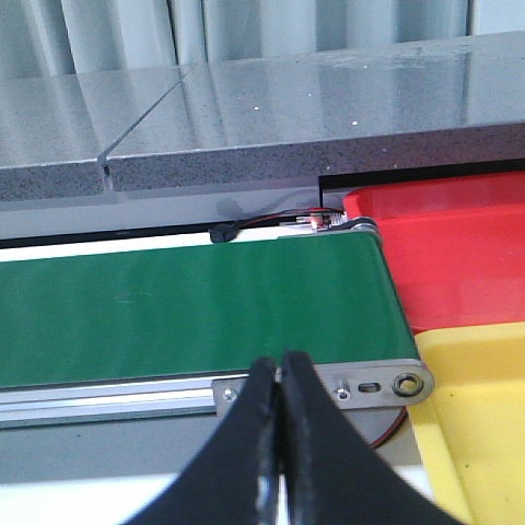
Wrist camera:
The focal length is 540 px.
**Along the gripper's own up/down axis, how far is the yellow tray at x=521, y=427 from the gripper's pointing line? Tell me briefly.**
Should be 13.9 centimetres down.

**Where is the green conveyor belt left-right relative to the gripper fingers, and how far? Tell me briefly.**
Just about 5.7 centimetres left.

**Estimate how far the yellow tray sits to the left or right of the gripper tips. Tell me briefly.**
Looks like 14.0 centimetres right.

